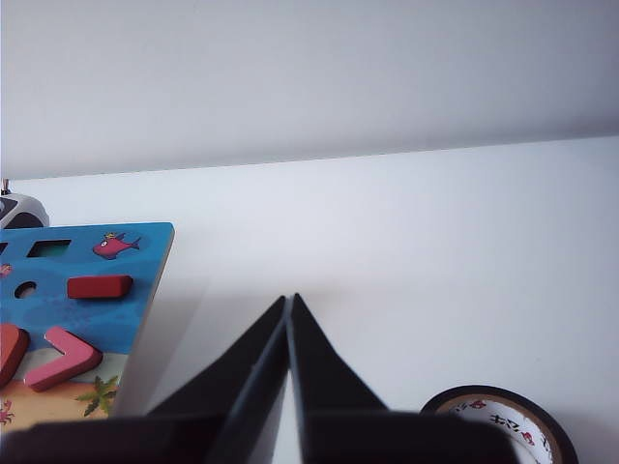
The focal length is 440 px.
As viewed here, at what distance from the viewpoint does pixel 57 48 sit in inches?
20.59

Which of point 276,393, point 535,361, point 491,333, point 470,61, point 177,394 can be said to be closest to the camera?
point 177,394

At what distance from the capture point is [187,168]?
602 millimetres

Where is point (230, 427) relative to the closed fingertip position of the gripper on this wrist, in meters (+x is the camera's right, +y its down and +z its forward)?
(-0.007, 0.012, -0.056)

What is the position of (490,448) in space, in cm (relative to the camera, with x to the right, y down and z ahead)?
(2.2, 2.8, 5.6)

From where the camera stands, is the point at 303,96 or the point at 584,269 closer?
the point at 584,269

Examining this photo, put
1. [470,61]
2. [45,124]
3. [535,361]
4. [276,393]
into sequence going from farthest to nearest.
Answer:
[45,124] → [470,61] → [535,361] → [276,393]

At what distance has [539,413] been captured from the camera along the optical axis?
0.18 meters

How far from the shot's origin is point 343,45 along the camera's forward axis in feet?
1.68

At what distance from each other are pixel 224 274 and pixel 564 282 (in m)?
0.24

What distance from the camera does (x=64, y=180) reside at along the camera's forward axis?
594mm

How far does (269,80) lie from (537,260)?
369 mm

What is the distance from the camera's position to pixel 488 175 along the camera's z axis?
45.5cm

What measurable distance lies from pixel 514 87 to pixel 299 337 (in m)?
0.52

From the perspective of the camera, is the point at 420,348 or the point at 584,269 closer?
the point at 420,348

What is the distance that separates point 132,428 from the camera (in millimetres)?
61

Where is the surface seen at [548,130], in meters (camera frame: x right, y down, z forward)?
(0.292, -0.126, 0.555)

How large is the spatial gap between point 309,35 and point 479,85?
0.687 feet

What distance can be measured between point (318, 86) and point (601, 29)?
12.67 inches

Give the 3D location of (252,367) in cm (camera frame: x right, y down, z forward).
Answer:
(-1.4, 3.0, 9.6)

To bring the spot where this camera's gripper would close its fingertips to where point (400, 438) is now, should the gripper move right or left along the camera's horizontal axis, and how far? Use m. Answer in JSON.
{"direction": "right", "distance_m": 0.020}

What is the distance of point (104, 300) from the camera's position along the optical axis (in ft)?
0.82

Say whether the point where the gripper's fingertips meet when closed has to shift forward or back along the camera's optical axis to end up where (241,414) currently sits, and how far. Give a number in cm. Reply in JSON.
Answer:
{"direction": "back", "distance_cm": 5.0}

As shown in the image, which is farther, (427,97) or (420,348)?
(427,97)

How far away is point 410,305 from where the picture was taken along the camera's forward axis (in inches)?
11.32

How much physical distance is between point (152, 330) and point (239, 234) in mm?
132

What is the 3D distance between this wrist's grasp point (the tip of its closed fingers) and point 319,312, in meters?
0.16
